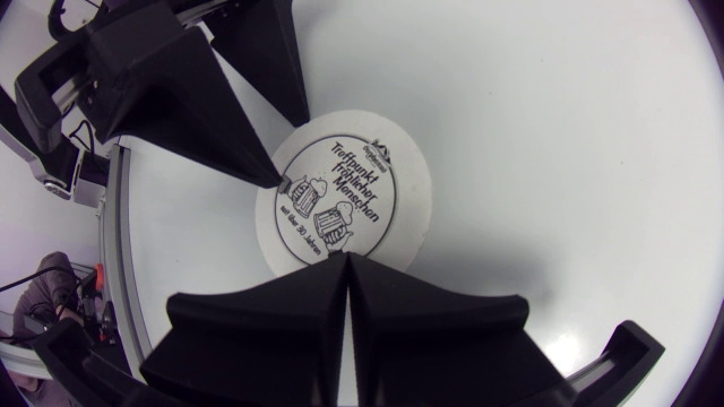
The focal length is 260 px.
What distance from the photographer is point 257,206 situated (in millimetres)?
148

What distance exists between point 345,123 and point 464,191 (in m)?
0.07

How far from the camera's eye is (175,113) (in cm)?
7.5

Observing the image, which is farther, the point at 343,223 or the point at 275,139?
the point at 275,139

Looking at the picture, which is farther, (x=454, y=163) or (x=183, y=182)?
(x=183, y=182)

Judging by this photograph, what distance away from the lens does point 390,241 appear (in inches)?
4.33

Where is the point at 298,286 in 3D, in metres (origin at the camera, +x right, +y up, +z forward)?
(-0.018, -0.032, 0.081)

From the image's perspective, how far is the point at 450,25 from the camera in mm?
122

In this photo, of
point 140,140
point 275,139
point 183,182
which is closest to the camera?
point 275,139

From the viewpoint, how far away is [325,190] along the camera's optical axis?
129 millimetres

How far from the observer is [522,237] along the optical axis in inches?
3.44

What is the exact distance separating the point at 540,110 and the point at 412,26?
9.1cm

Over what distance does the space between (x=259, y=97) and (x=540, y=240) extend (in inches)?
7.64

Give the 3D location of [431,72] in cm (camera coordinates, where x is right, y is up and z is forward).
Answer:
(4.1, 6.2, 12.1)

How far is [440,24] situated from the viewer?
126 mm

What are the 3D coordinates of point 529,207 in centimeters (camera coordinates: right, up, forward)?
(7.4, -0.7, 8.8)

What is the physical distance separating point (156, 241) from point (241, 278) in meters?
0.15

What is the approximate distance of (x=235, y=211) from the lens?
157 millimetres

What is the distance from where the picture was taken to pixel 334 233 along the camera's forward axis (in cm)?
12.2

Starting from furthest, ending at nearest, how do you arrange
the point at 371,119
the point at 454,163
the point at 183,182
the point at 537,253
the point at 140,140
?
the point at 140,140, the point at 183,182, the point at 371,119, the point at 454,163, the point at 537,253

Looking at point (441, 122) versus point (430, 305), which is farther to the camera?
point (441, 122)

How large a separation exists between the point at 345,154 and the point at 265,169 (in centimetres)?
4.4

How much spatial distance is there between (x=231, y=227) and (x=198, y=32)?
0.13 metres
